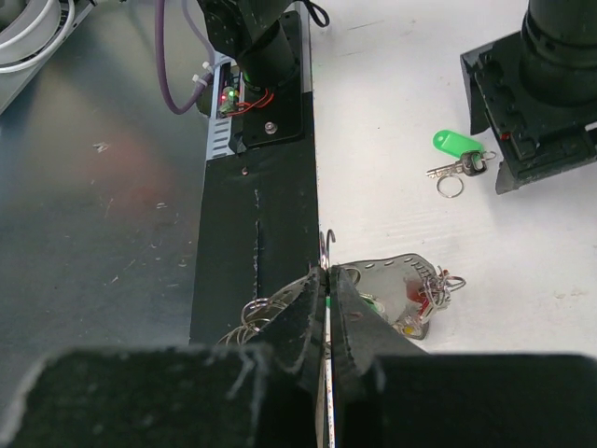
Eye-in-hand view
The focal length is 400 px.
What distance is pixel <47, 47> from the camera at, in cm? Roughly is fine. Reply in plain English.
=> Depth: 61 centimetres.
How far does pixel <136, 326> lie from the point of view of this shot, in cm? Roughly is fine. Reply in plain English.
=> Pixel <136, 326> sits about 40 centimetres away.
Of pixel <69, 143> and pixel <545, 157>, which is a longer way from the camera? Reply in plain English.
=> I'd go with pixel <69, 143>.
